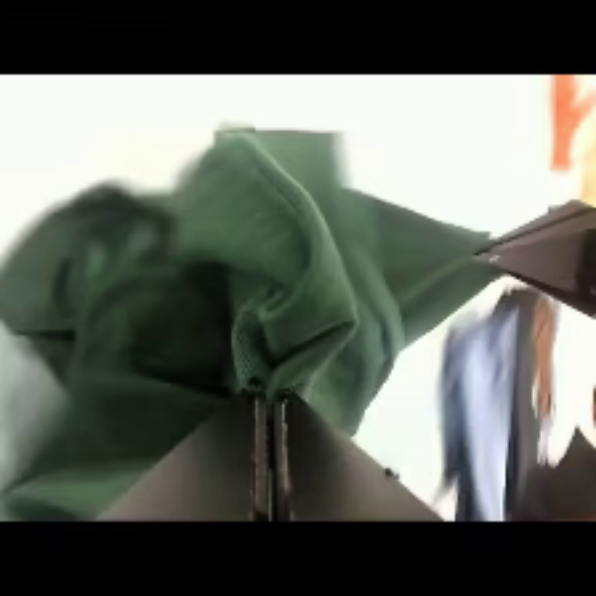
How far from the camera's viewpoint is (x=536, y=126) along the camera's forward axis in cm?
103.0

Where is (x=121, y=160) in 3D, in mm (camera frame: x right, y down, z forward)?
(-89, -84, 363)

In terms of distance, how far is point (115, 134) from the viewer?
357 mm

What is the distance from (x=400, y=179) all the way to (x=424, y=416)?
0.27 meters

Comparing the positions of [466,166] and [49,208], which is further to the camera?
[466,166]

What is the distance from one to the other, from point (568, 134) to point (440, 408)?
0.55 metres

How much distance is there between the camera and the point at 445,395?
2.588 ft

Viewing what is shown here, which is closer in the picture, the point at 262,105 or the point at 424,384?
the point at 262,105

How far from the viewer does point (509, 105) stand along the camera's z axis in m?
0.93

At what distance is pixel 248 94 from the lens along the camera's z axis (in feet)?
1.48

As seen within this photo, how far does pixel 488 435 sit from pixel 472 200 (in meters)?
0.31

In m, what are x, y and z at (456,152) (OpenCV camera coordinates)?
(0.218, -0.190, 0.782)

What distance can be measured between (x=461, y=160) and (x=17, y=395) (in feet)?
2.12

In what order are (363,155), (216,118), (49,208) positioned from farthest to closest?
(363,155) > (216,118) > (49,208)

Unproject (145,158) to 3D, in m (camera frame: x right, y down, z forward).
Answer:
(-0.078, -0.089, 0.377)

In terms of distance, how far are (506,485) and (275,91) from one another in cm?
68.5

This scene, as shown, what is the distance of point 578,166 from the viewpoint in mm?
1059

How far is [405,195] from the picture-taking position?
2.206ft

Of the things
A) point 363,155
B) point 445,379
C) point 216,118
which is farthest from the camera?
point 445,379

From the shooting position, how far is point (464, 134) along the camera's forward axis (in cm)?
80.0

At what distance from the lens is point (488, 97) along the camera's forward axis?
862 millimetres

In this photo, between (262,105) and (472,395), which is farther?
(472,395)

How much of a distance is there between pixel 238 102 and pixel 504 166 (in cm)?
59.7
